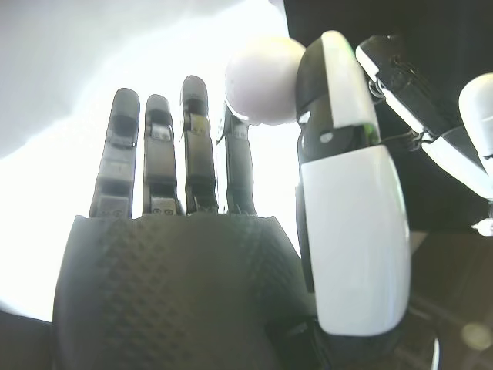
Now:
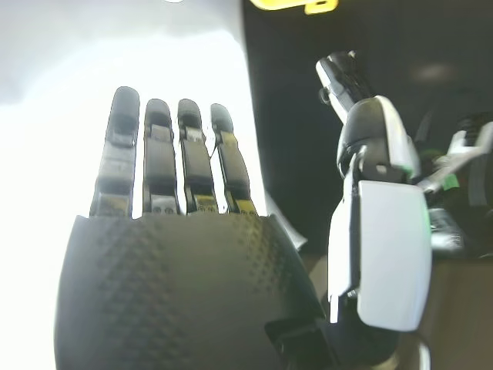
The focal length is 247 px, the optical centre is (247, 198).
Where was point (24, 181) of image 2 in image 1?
[83, 188]
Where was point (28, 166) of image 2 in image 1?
[83, 174]
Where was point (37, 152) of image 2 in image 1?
[89, 161]
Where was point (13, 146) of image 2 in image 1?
[68, 159]
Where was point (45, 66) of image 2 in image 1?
[80, 79]
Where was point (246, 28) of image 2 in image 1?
out of view
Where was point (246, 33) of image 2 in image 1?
out of view
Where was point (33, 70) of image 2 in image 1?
[70, 86]
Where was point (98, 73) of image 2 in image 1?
[129, 74]
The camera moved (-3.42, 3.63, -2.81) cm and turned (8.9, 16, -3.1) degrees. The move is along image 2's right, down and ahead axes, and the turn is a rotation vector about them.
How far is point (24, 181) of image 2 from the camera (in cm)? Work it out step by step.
Match in image 1: (83, 188)
Lens distortion: too large to triangulate
Depth ≈ 26.9 cm
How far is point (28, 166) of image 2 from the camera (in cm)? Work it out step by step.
Match in image 1: (83, 174)
Lens distortion: too large to triangulate
Depth ≈ 26.9 cm
